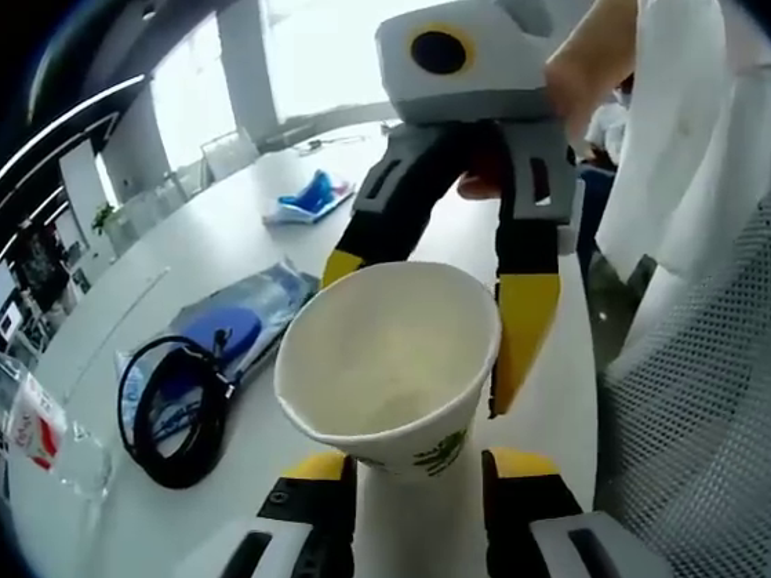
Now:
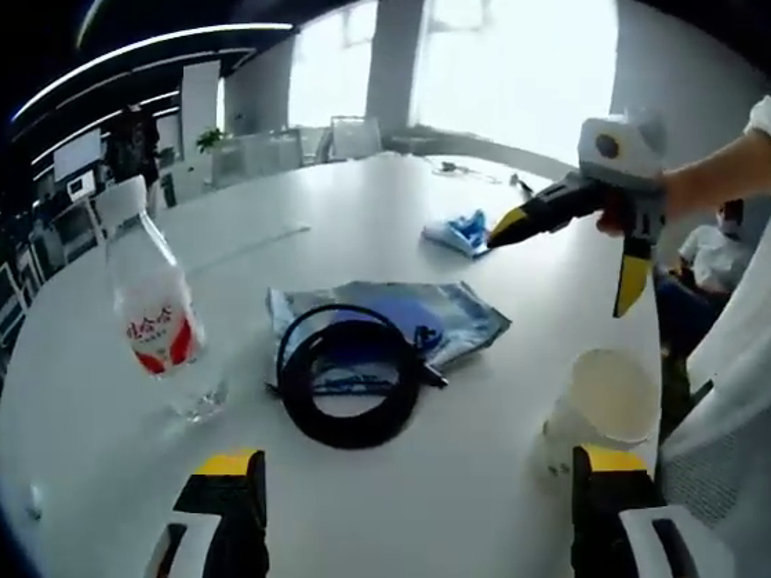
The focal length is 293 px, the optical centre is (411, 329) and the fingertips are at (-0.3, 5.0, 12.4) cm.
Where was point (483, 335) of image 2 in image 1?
[292, 310]
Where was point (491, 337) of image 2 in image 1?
[301, 307]
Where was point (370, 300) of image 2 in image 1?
[192, 321]
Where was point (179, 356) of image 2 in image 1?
[52, 449]
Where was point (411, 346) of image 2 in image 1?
[207, 359]
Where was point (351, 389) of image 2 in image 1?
[178, 425]
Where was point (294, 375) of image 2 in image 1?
[141, 428]
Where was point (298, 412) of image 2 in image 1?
[148, 463]
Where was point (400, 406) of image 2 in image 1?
[213, 426]
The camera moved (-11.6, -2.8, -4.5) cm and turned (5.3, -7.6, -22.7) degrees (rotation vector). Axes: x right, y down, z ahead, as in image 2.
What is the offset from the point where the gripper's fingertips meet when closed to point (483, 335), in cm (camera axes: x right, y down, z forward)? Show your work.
Same point in image 1: (292, 310)
Lens distortion: small
Corrected for the turn = (292, 310) rotated by (-5.3, 7.6, 22.7) degrees = (345, 302)
Parallax in x = 345 - 483 = -138 px
Pixels from centre = 345 - 411 = -66 px
Depth = (focal length · move right - pixels from centre · move ahead) / parallax = (293 · (-11.6) - (-66) · (-4.5)) / (-138) = (-3398.8 - 297) / (-138) = -3695.8 / (-138) = 26.8 cm
Right of the camera = (x - centre x) · depth / focal length = (483 - 411) · 26.8 / 293 = 6.6 cm
Down from the camera = (y - centre y) · depth / focal length = (335 - 329) · 26.8 / 293 = 0.5 cm
Offset = (right, down, depth) - fingertips = (6.6, 0.5, 26.8) - (-0.3, 5.0, 12.4) = (6.9, -4.5, 14.4) cm
If I closed now, would that point be between the fingertips? no
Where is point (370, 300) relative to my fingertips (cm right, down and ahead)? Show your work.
Same point in image 1: (192, 321)
Lens distortion: too large to triangulate
Depth by eye ≈ 29.4 cm
Right of the camera = (x - centre x) · depth / focal length = (370 - 411) · 29.4 / 293 = -4.1 cm
Down from the camera = (y - centre y) · depth / focal length = (300 - 329) · 29.4 / 293 = -2.9 cm
Offset = (right, down, depth) - fingertips = (-4.1, -2.9, 29.4) - (-0.3, 5.0, 12.4) = (-3.8, -7.9, 17.0) cm
If I closed now, would that point be between the fingertips? no
